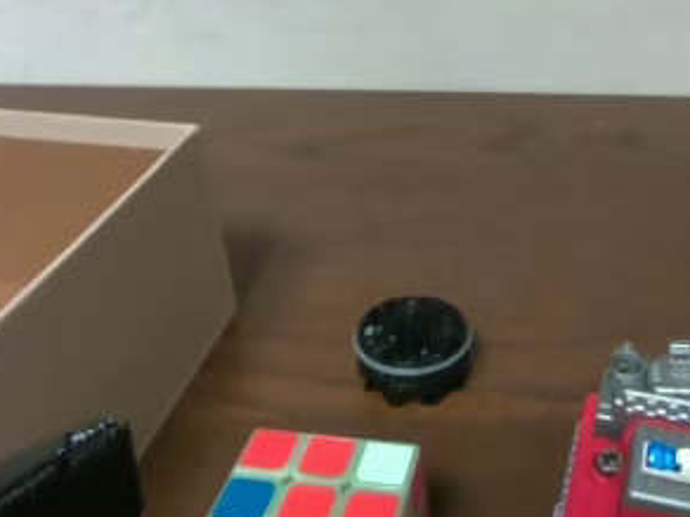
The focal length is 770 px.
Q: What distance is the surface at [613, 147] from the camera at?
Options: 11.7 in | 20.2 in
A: 20.2 in
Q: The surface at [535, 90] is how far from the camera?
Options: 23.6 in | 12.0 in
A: 23.6 in
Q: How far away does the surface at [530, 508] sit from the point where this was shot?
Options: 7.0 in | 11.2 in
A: 11.2 in
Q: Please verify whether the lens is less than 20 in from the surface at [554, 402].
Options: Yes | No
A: Yes
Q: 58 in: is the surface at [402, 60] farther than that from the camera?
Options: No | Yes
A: No
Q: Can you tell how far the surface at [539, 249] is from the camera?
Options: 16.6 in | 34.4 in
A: 16.6 in
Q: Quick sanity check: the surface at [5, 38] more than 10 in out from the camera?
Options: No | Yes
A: Yes
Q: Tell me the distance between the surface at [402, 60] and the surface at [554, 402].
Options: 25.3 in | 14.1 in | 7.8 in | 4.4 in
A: 14.1 in
